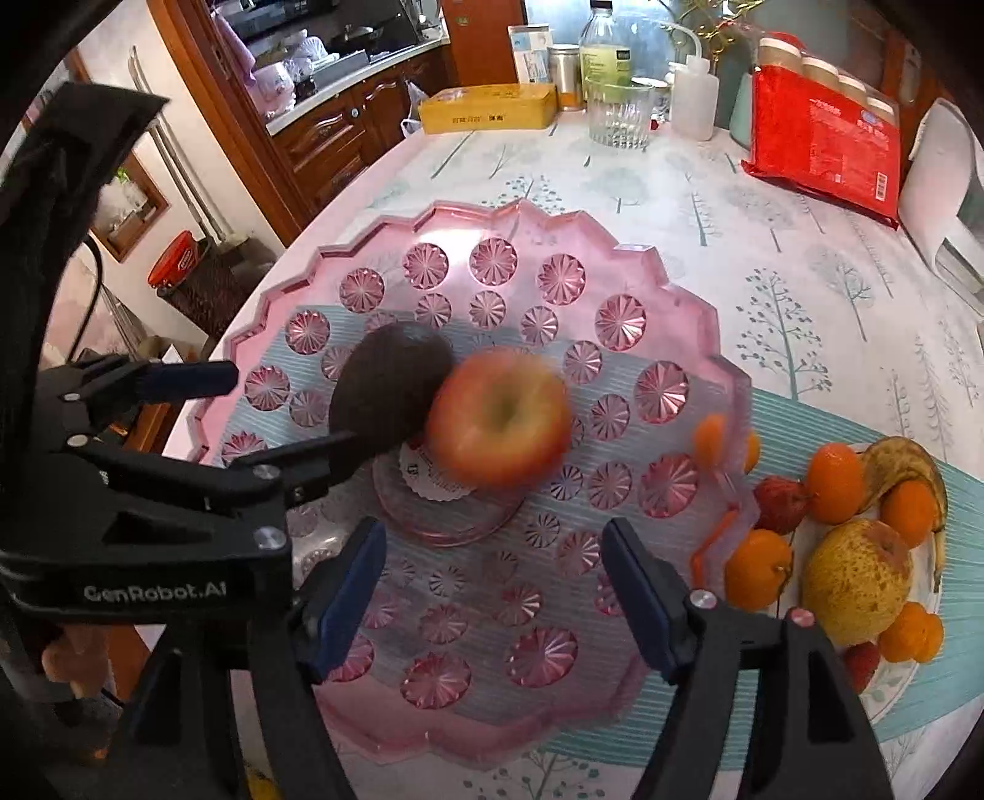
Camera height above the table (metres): 0.192
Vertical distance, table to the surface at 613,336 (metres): 0.038
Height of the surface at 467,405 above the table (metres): 0.063
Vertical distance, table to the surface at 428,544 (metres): 0.000
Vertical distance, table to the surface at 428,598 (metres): 0.017
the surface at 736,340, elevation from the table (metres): 0.000
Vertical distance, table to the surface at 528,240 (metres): 0.056
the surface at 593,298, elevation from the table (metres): 0.044
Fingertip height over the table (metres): 0.061
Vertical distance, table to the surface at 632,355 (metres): 0.040
